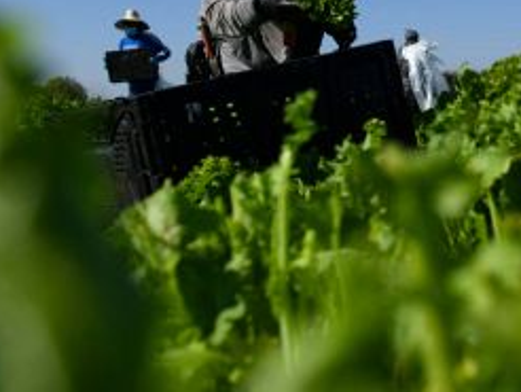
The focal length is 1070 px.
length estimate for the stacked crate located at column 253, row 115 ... 0.57 m
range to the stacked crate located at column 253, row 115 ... 2.09 m
